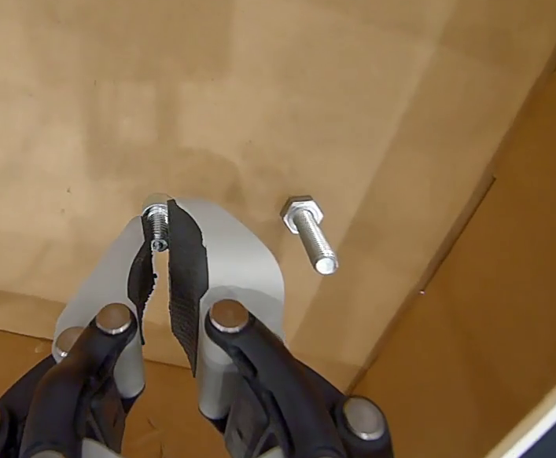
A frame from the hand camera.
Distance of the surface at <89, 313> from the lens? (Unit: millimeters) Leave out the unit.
83

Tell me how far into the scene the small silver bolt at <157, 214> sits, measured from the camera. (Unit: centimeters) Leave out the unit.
12.2

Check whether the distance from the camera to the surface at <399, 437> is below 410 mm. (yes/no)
yes

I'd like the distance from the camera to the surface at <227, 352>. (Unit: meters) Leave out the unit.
0.082

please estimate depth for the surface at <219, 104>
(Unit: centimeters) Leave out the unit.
12.9

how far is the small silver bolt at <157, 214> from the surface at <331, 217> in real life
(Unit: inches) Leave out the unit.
2.7

